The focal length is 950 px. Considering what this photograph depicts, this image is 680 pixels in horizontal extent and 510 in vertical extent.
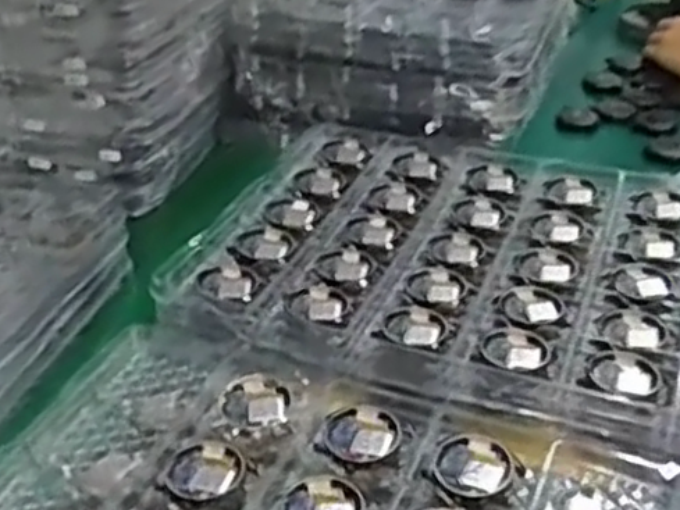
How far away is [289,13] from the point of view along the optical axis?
3.205ft

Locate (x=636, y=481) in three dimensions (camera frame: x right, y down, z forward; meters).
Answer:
(0.166, 0.127, 0.528)

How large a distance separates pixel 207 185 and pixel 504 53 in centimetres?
32.4

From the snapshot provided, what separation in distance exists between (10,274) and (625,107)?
26.88 inches

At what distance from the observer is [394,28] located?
35.88 inches

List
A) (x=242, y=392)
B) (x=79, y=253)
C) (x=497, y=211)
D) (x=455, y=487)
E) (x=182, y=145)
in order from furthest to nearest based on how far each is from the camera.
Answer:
(x=182, y=145), (x=497, y=211), (x=79, y=253), (x=242, y=392), (x=455, y=487)

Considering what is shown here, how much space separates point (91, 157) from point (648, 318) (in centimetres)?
49.2

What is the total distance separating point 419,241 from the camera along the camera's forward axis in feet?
2.43

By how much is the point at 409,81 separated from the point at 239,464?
48.8 centimetres

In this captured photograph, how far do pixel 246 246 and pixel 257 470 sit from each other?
0.716 feet

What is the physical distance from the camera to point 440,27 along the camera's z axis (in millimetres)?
897

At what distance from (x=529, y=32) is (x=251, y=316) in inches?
16.58

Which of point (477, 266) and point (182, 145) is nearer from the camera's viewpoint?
point (477, 266)

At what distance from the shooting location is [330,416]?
0.58 meters

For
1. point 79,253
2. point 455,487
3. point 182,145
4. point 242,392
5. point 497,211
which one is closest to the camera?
point 455,487

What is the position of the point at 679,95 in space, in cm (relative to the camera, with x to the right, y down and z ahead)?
(37.7, -17.7, 104.8)

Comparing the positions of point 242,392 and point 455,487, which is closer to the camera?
point 455,487

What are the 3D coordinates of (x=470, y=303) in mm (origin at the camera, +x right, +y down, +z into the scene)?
(93, 34, 670)

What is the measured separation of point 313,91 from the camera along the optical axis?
979mm

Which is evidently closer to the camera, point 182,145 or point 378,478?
point 378,478

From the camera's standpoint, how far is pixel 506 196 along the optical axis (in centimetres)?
79.4

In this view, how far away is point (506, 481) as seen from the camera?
527 mm

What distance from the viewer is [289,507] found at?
0.51m
